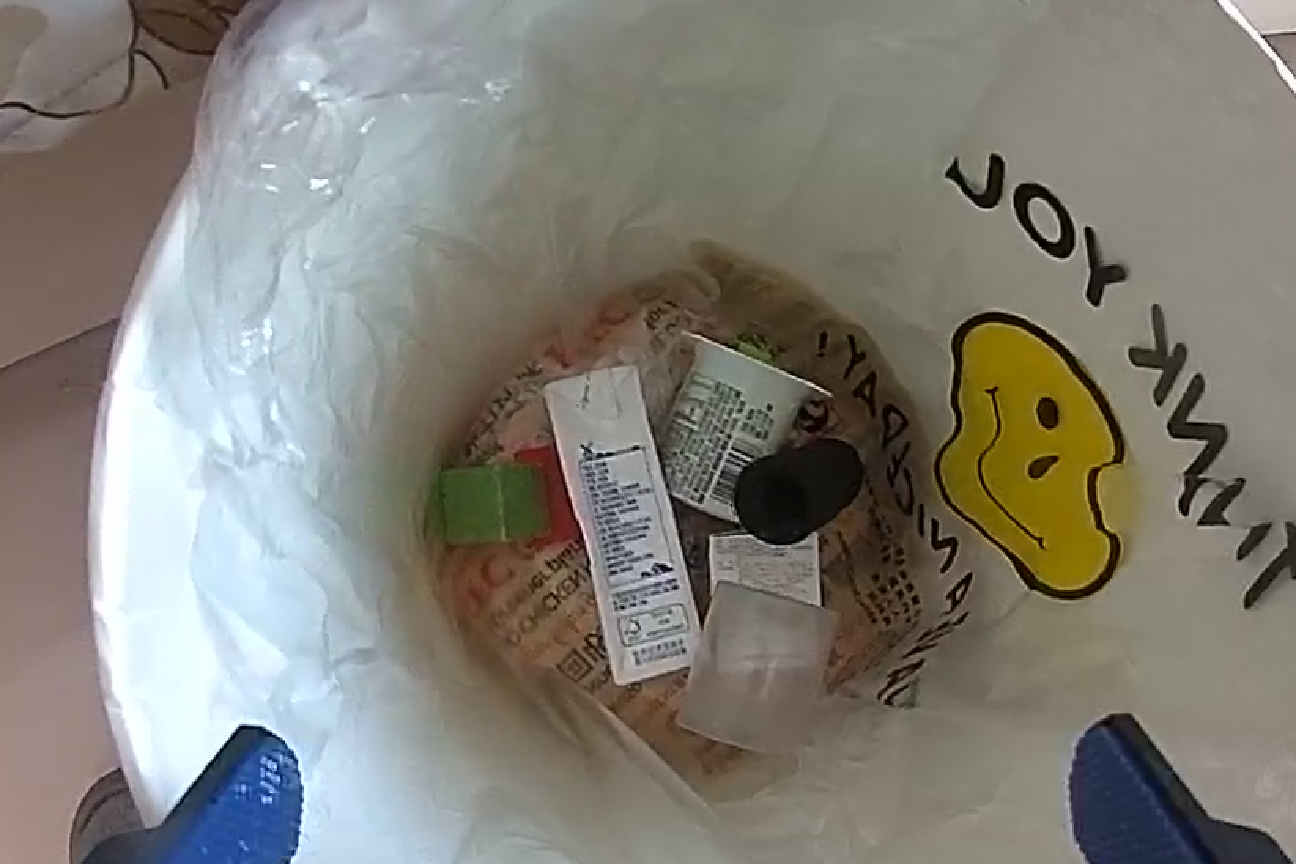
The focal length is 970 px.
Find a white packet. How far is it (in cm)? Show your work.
Location: (624, 548)
Opposite edges: (589, 374), (662, 675)
Span in the image = √((662 − 589)² + (675 − 374)²) = 310 px
Real span ≈ 12.0 cm
Distance from the camera = focal length × real span ÷ span in the image = 970 × 12.0 ÷ 310 = 37.5 cm
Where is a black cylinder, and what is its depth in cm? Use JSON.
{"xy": [794, 488], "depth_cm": 37.9}
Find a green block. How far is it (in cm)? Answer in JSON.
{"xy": [487, 504], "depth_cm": 37.2}
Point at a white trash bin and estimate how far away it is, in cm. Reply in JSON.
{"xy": [1282, 178], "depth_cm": 17.7}
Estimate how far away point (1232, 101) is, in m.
0.175
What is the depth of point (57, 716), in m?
0.391
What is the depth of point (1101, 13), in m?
0.179
